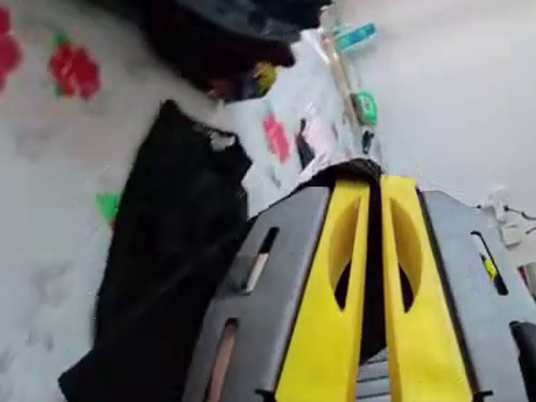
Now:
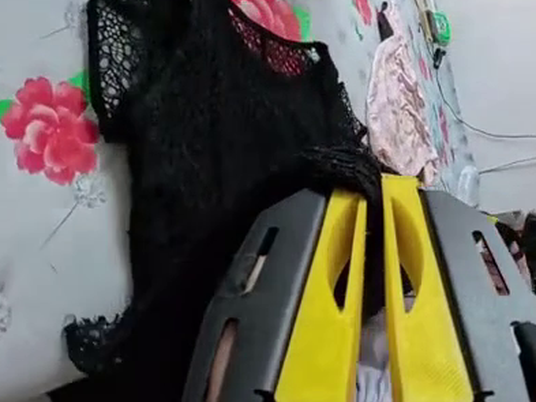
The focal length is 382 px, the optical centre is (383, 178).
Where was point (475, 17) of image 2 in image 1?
[401, 91]
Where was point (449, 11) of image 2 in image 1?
[374, 88]
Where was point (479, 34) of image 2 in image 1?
[407, 110]
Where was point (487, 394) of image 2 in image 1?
on the gripper
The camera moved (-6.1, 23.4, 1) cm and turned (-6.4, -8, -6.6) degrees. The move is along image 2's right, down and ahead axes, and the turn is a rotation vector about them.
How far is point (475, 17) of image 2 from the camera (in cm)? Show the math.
Same point in image 1: (401, 91)
Lens distortion: too large to triangulate
Estimated depth ≈ 210.7 cm
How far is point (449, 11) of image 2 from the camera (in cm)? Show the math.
Same point in image 1: (374, 88)
Lens distortion: too large to triangulate
Estimated depth ≈ 215.7 cm
